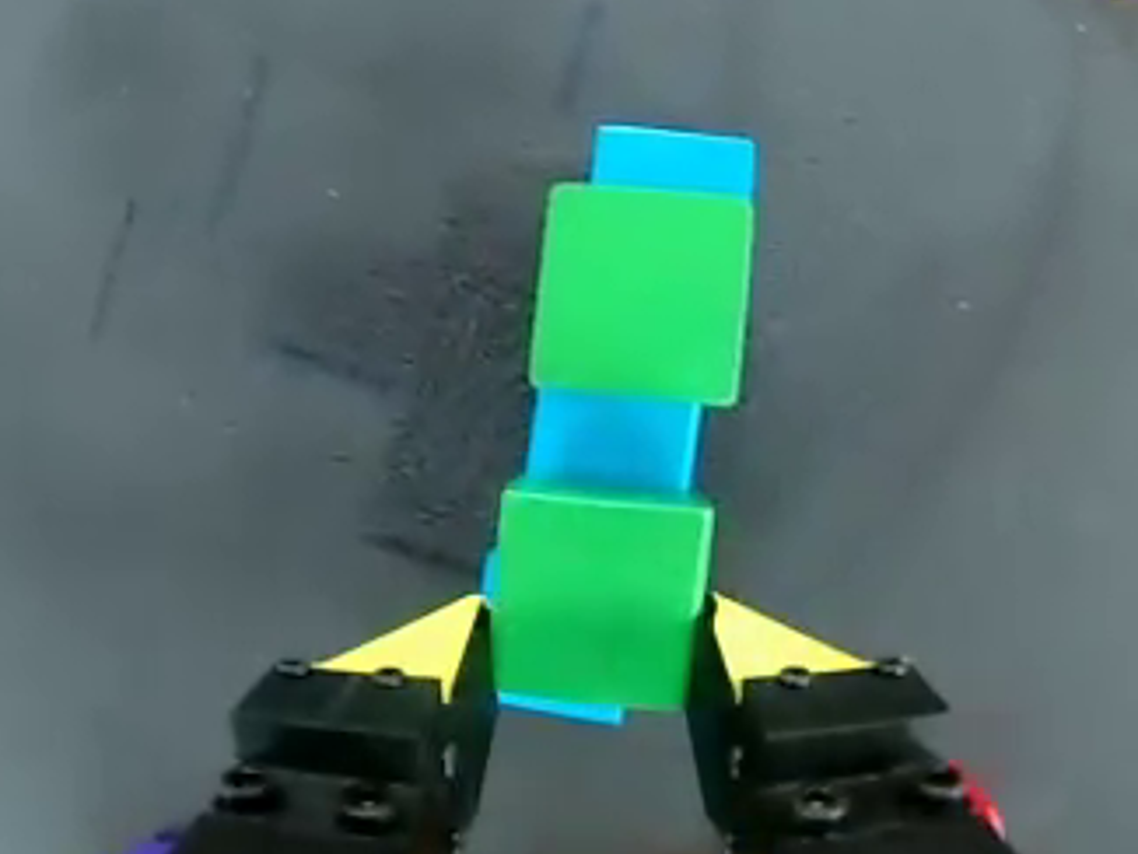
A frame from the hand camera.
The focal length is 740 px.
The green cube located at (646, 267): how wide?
3.0 centimeters
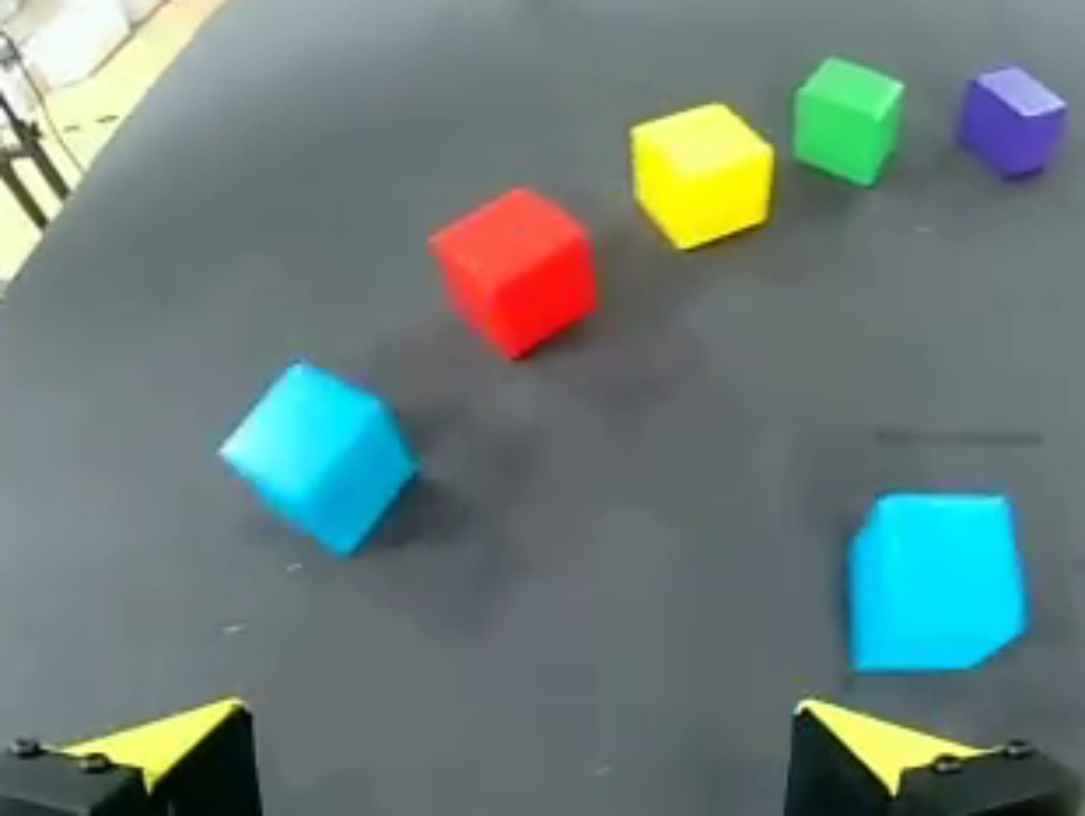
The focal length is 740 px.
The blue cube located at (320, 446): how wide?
4.1 centimeters
